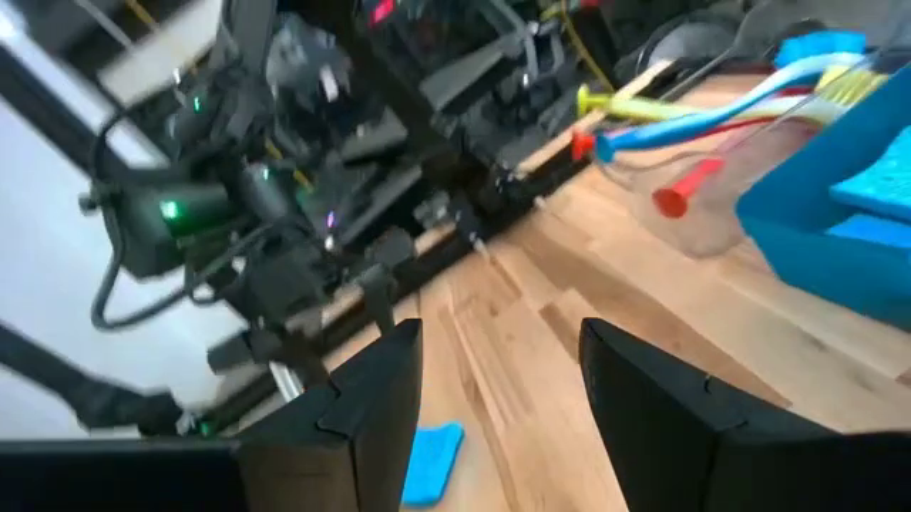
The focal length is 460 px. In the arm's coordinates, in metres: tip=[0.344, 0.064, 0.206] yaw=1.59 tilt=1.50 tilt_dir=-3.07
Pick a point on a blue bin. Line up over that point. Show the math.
Blue bin: at (851, 270)
Spot straight below the gripper: below the picture
Offset right in the picture ≈ 0.136 m
Offset up in the picture ≈ 0.141 m
Picture right, in the arm's axes = (cos(yaw), sin(yaw)) = (cos(1.59), sin(1.59)) = (-0.019, 1.000)
Picture up, in the arm's axes = (-sin(yaw), cos(yaw)) = (-1.000, -0.019)
Move = offset right × picture right + offset up × picture up = 0.136 × (-0.019, 1.000) + 0.141 × (-1.000, -0.019) = (-0.144, 0.133) m
Target = tip + move = (0.344, 0.064) + (-0.144, 0.133) = (0.200, 0.197) m
Length of the move = √((-0.144)² + 0.133²) = 0.196 m
Already lined up (within 0.02 m)? 0.196 ≥ 0.02, so no
